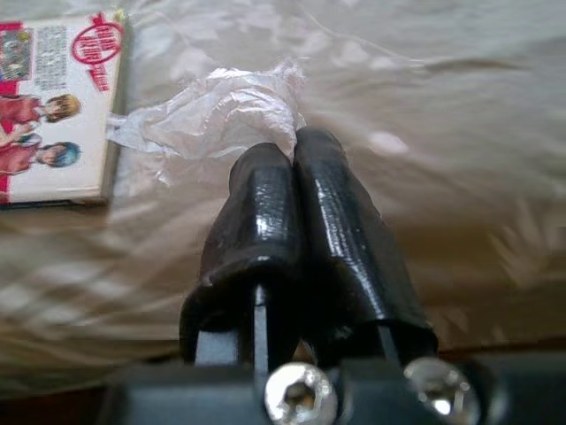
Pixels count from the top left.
Operator: What is the distance between the camera and the spot at (123,27)?
Options: 26.2 centimeters | 14.3 centimeters | 7.8 centimeters
Robot: 26.2 centimeters
Operator: Please give distance of the spot at (141,341) from the spot at (457,218).
Options: 20.4 centimeters | 3.1 centimeters | 5.8 centimeters | 10.9 centimeters
Robot: 20.4 centimeters
Operator: How far from the camera would you say the spot at (553,135) is?
Options: 37.5 centimeters | 107.9 centimeters | 22.1 centimeters | 63.6 centimeters
Robot: 22.1 centimeters
Operator: depth from camera for the spot at (457,218)
Options: 14.6 centimeters | 21.0 centimeters
Robot: 21.0 centimeters
Operator: Check whether the distance from the camera to the spot at (42,124) exceeds 40 centimeters.
Options: Yes | No
Robot: No
